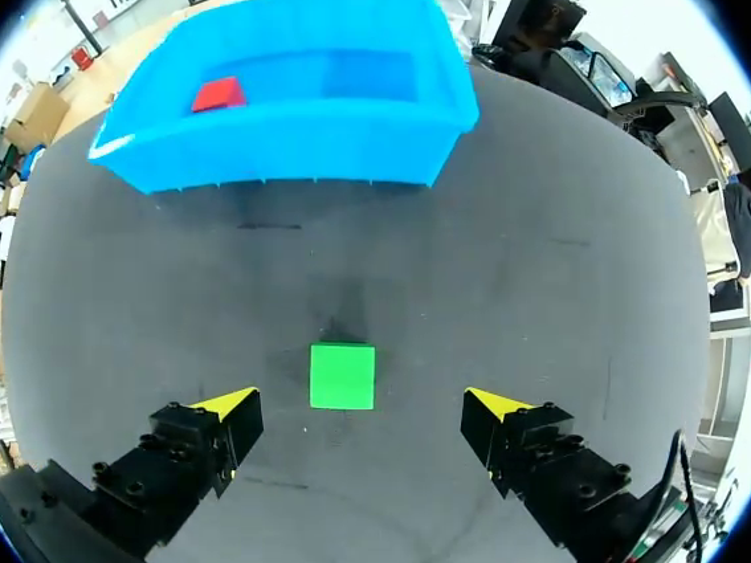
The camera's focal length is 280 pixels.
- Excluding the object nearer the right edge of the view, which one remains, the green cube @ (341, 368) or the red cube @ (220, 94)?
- the red cube
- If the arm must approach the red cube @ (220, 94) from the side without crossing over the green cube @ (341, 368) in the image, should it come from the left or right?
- left
